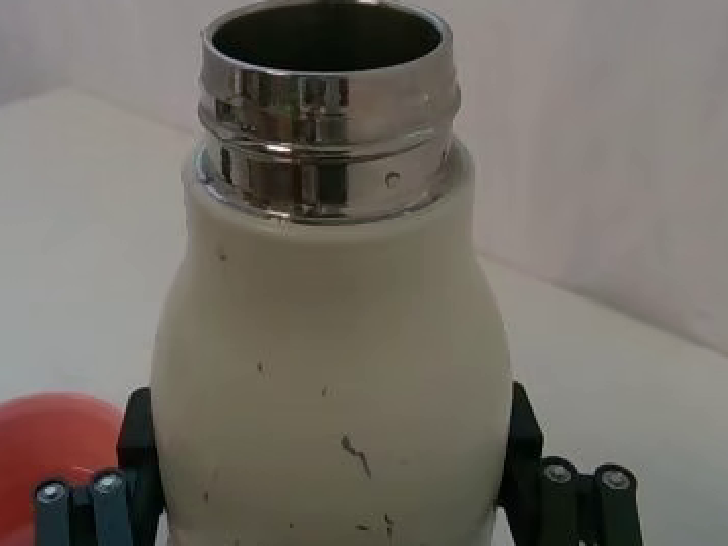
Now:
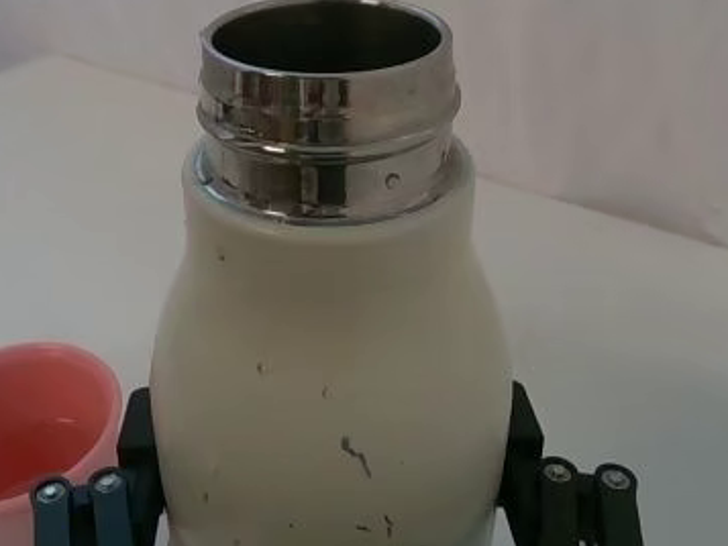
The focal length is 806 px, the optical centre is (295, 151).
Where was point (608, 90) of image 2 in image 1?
[609, 187]
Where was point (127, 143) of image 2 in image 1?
[139, 185]
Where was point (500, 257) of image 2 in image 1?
hidden
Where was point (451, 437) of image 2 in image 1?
moved
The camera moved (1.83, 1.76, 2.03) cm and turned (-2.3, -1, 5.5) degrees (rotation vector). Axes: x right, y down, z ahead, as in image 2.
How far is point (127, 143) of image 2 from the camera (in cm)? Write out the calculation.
Same point in image 1: (139, 185)
Lens distortion: small
Corrected for the turn = (139, 185) rotated by (2.3, 1, -5.5) degrees = (156, 167)
Disparity in x = 156 - 127 = 29 px
Pixels from centre = 156 - 295 = -139 px
Depth = (focal length × move right - pixels from centre × move ahead) / disparity = (806 × 1.83 - (-139) × 2.03) / 29 = (1474.98 - (-282.17)) / 29 = 1757.15 / 29 = 60.6 cm
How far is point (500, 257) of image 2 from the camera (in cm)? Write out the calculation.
Same point in image 1: hidden, so can't triangulate
Depth ≈ 45.2 cm
